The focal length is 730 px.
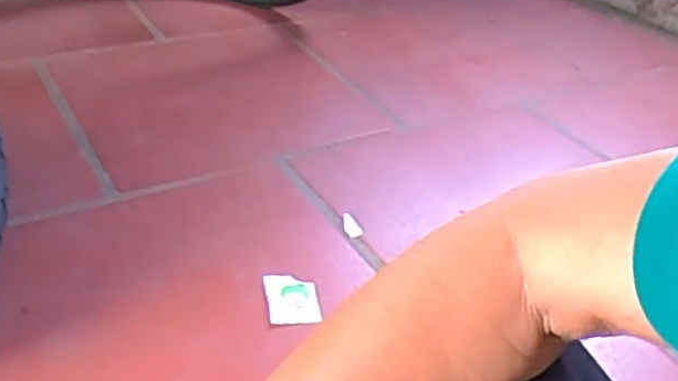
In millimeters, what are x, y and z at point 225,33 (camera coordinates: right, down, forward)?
(-231, -319, 1478)

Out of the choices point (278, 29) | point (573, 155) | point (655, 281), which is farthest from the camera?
point (278, 29)

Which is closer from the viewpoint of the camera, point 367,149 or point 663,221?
point 663,221

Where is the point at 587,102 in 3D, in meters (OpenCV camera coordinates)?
(0.512, -0.182, 1.489)

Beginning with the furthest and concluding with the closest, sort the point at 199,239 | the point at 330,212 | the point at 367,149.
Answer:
the point at 367,149
the point at 330,212
the point at 199,239

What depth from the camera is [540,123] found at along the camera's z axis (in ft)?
4.533

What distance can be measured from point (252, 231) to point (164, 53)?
0.567 meters

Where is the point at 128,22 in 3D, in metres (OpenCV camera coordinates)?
(-0.415, -0.332, 1.442)

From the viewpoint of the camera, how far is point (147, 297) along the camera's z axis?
859 mm

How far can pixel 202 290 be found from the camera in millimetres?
871

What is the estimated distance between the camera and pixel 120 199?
40.11 inches

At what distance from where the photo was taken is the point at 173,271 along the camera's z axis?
2.920 ft

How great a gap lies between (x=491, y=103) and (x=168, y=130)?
2.075 ft

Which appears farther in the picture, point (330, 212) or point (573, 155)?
point (573, 155)

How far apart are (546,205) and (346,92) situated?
3.444 feet

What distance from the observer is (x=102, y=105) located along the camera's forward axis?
1.189 m

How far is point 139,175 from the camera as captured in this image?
3.605 feet

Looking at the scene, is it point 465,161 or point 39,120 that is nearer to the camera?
point 39,120

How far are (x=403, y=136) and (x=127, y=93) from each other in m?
0.473

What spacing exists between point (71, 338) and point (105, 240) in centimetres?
15.3

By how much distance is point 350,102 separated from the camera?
1.299 m

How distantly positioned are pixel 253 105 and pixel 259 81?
0.293 ft

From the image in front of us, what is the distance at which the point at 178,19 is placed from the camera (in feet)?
4.910
